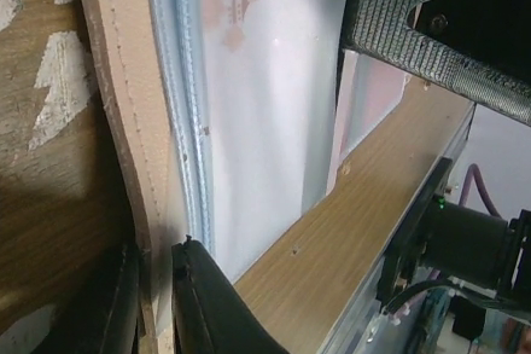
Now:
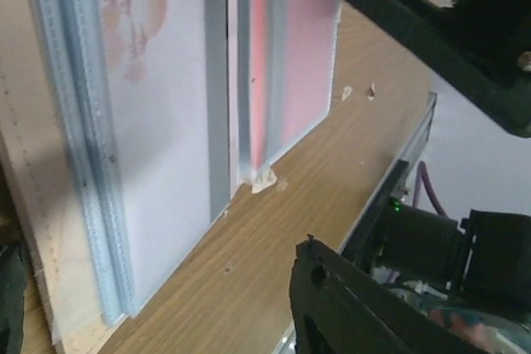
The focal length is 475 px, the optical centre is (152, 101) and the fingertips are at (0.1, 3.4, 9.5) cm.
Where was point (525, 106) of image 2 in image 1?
out of view
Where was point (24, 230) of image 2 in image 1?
[131, 200]
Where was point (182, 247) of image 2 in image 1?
[267, 237]
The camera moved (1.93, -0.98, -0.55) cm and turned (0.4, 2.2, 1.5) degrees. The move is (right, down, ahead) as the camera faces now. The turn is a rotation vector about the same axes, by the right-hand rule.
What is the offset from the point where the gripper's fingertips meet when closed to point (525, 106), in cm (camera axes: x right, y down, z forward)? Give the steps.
Same point in image 1: out of view, so can't triangulate
Estimated depth ≈ 14.9 cm
Right of the camera ≈ 11.9 cm
Down from the camera ≈ 0.2 cm
From the fingertips = (right, down, depth) - fingertips = (11.9, 0.2, 14.9) - (0.1, 3.4, 9.5) = (11.8, -3.2, 5.4) cm
Would closing now pinch that exact spot? no
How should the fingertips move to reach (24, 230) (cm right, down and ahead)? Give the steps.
Same point in image 1: (131, 200)
Lens distortion: small
With the camera's turn undone = (131, 200) rotated by (-0.4, -2.2, -1.5) degrees = (115, 204)
Parallax in x = 115 - 24 = 91 px
Pixels from centre = 115 - 152 = -37 px
Depth = (focal length * move right - pixels from centre * move ahead) / parallax = (475 * 1.93 - (-37) * (-0.55)) / 91 = (916.75 - 20.35) / 91 = 896.4 / 91 = 9.9 cm
Right of the camera = (x - centre x) * depth / focal length = (24 - 152) * 9.9 / 475 = -2.7 cm
Down from the camera = (y - centre y) * depth / focal length = (230 - 101) * 9.9 / 475 = 2.7 cm
From the fingertips = (right, down, depth) - fingertips = (-2.7, 2.7, 9.9) - (0.1, 3.4, 9.5) = (-2.8, -0.7, 0.4) cm
Would closing now pinch that exact spot? maybe
